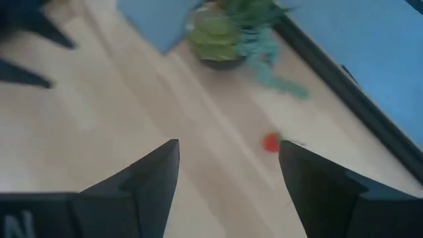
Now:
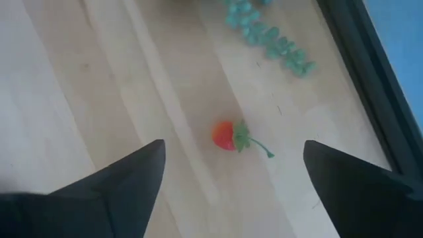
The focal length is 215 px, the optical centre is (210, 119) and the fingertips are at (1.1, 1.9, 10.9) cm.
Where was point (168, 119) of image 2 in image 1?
[233, 141]
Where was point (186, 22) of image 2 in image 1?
[229, 83]
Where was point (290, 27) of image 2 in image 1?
[288, 73]
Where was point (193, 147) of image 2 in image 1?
[252, 155]
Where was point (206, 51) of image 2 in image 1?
[244, 97]
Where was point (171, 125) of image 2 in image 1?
[235, 144]
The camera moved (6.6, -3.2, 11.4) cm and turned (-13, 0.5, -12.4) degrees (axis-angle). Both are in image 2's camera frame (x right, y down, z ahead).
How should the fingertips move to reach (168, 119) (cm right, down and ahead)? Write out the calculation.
Same point in image 1: (233, 141)
Lens distortion: small
Without the rotation = (233, 141) rotated by (13, -0.5, 12.4) degrees = (231, 97)
Shift in x = 231 - 168 = 63 px
Pixels from centre = 231 - 210 = 21 px
Depth = (focal length · move right - pixels from centre · move ahead) / shift = (215 · 6.6 - 21 · 11.4) / 63 = (1419 - 239.4) / 63 = 1179.6 / 63 = 18.7 cm
Right of the camera = (x - centre x) · depth / focal length = (168 - 210) · 18.7 / 215 = -3.7 cm
Down from the camera = (y - centre y) · depth / focal length = (119 - 119) · 18.7 / 215 = 0.0 cm
From the fingertips = (right, down, depth) - fingertips = (-3.7, 0.0, 18.7) - (1.1, 1.9, 10.9) = (-4.8, -1.9, 7.8) cm
Between the fingers? no
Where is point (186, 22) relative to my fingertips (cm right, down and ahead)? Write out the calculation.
Same point in image 1: (229, 83)
Lens distortion: small
Without the rotation = (229, 83) rotated by (13, -0.5, 12.4) degrees = (242, 36)
Shift in x = 242 - 186 = 56 px
Pixels from centre = 242 - 210 = 32 px
Depth = (focal length · move right - pixels from centre · move ahead) / shift = (215 · 6.6 - 32 · 11.4) / 56 = (1419 - 364.8) / 56 = 1054.2 / 56 = 18.8 cm
Right of the camera = (x - centre x) · depth / focal length = (186 - 210) · 18.8 / 215 = -2.1 cm
Down from the camera = (y - centre y) · depth / focal length = (22 - 119) · 18.8 / 215 = -8.5 cm
From the fingertips = (right, down, depth) - fingertips = (-2.1, -8.5, 18.8) - (1.1, 1.9, 10.9) = (-3.2, -10.4, 7.9) cm
Between the fingers? no
